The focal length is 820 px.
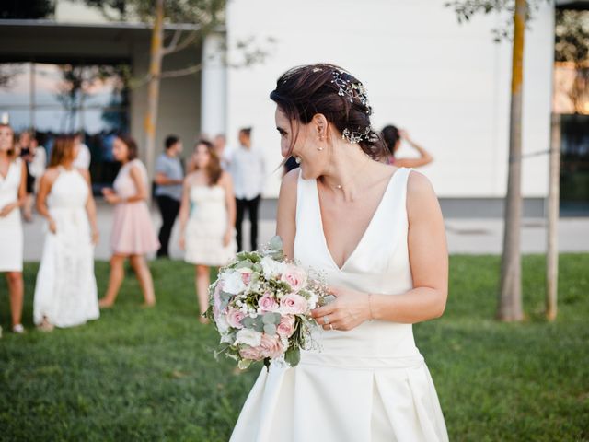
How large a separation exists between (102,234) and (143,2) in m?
5.05

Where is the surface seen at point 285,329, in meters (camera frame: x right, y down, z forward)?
(-0.03, 0.35, 2.64)

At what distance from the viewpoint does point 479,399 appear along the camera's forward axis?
5.90 metres

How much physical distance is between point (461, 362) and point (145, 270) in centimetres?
434

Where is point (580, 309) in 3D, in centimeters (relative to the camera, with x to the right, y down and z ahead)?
(331, 103, 948)

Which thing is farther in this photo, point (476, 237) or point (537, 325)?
point (476, 237)

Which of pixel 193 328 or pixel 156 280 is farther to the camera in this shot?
pixel 156 280

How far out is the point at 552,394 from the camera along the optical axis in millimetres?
5996

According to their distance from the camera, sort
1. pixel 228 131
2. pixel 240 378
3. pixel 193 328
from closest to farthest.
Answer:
pixel 240 378, pixel 193 328, pixel 228 131

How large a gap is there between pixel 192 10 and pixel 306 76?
42.1 ft

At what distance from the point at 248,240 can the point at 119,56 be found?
13.3 m

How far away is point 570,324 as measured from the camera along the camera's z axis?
858 centimetres

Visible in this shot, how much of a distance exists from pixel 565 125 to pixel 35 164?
15.4 m

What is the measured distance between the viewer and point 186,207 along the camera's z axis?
941 cm

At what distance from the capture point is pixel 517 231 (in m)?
8.48

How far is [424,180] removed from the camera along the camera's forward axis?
294 cm

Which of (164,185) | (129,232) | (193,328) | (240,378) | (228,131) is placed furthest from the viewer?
(228,131)

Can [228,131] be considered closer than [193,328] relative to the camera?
No

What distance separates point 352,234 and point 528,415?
313 centimetres

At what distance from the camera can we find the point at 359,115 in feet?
9.70

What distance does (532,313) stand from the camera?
8.98 meters

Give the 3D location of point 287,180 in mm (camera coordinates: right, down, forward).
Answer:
(-27, -161, 3217)

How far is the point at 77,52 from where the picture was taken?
2655cm
